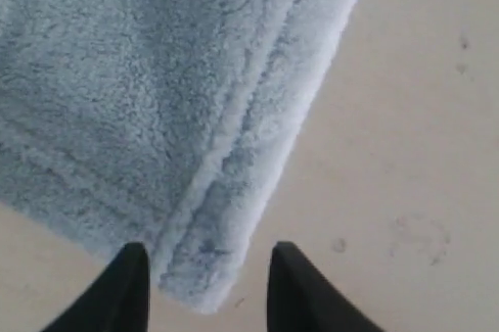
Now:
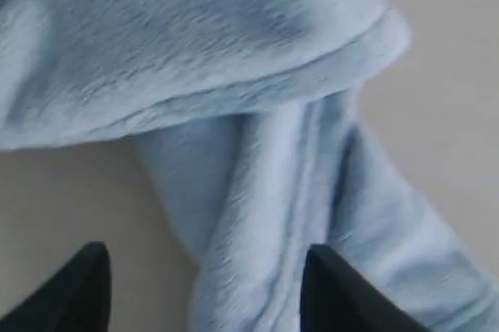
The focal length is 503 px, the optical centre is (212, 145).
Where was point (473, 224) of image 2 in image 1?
out of view
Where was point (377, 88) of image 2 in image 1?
out of view
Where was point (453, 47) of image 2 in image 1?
out of view
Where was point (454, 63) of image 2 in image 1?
out of view
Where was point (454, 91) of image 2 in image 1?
out of view
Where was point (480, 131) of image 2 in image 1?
out of view
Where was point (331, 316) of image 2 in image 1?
on the gripper
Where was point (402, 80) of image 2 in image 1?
out of view
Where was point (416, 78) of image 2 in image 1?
out of view
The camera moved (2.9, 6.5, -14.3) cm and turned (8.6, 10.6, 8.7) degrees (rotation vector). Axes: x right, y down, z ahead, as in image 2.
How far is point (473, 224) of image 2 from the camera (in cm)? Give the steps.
Same point in image 1: out of view, so can't triangulate
Estimated depth ≈ 29.3 cm
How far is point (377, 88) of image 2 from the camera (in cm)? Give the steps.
Same point in image 1: out of view, so can't triangulate
Estimated depth ≈ 28.7 cm
